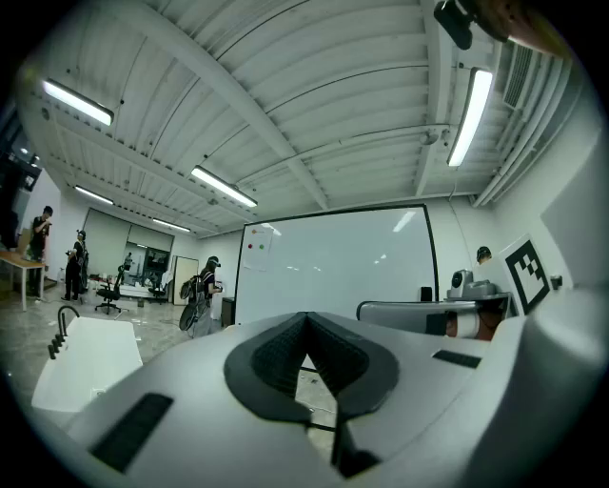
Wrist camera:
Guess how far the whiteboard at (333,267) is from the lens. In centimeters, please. 75.9 centimeters
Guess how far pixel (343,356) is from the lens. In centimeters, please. 6.8 centimeters
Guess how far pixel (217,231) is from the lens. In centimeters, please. 438.6 centimeters
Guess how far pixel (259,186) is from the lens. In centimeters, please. 249.6 centimeters
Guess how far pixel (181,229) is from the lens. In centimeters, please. 361.8 centimeters
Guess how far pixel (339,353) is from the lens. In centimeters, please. 7.0 centimeters
